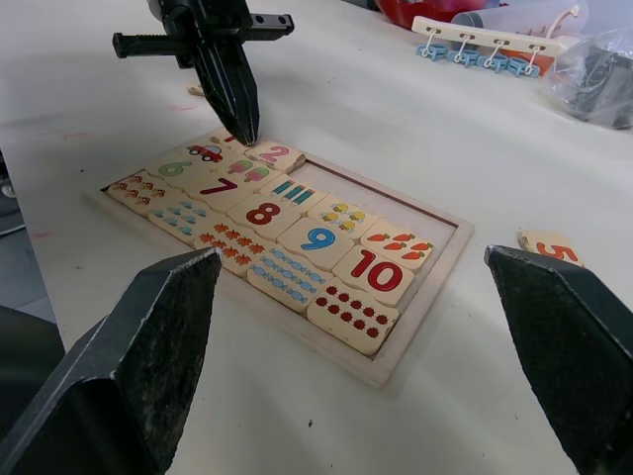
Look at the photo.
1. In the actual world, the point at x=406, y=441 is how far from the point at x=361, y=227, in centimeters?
11.5 centimeters.
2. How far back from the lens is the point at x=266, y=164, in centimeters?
26.1 centimeters.
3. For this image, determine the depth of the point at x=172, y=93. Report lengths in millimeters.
346 millimeters.
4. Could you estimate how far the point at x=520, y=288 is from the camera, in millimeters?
86 millimeters.
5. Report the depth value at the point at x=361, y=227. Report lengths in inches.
8.7 inches.
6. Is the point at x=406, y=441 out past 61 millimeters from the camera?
Yes.
